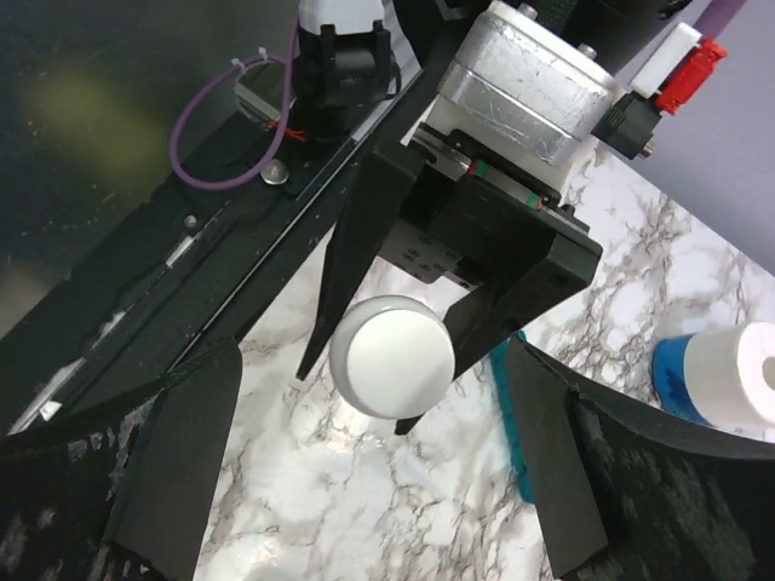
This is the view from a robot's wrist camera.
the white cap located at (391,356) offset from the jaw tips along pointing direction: 10 mm.
